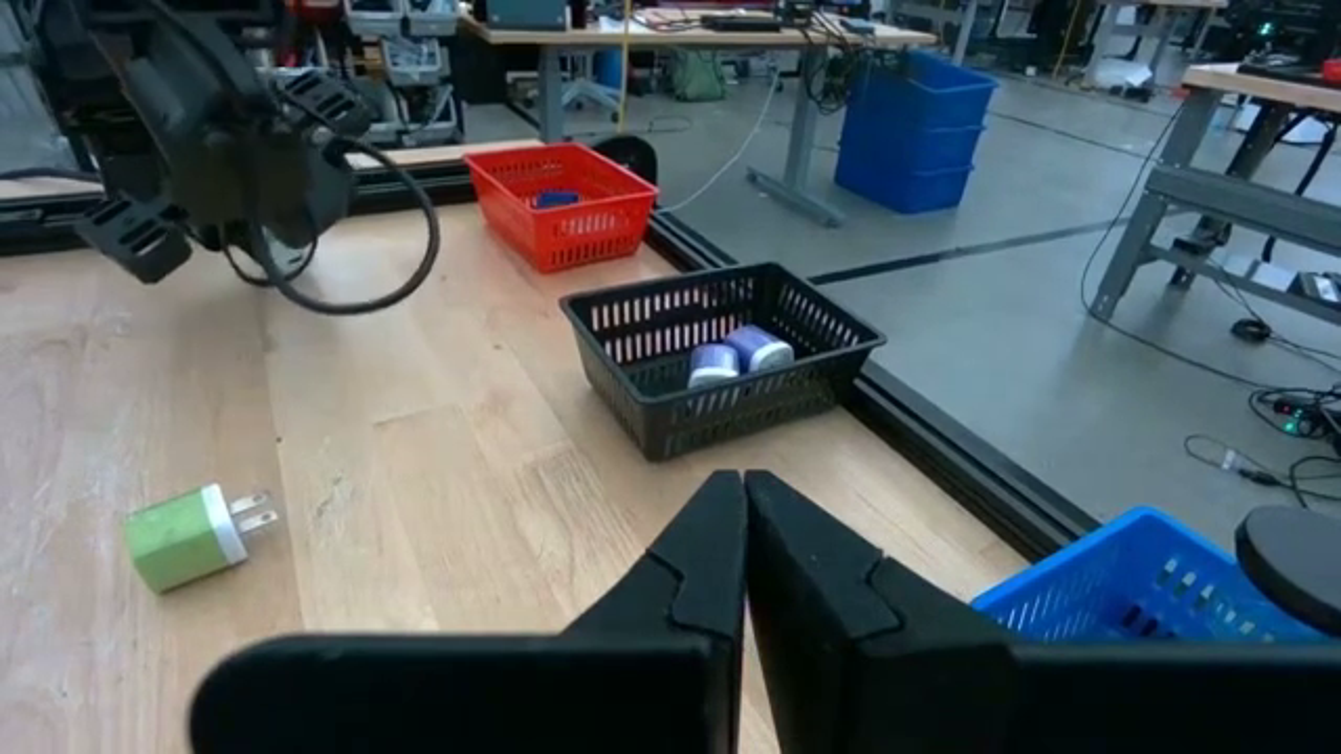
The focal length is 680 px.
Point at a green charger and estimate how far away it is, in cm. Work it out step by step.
Location: (183, 535)
Opposite edges: (188, 492), (217, 570)
Size in the image = sqrt((217 - 188)**2 + (570 - 492)**2) = 83 px
Physical size ~ 3.4 cm
Depth = focal length * physical size / size in the image = 680 * 3.4 / 83 = 27.9 cm
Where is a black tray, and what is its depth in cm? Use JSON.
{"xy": [644, 321], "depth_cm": 41.9}
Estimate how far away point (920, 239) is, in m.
2.636
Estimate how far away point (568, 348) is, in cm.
44.3
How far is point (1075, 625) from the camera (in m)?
0.266
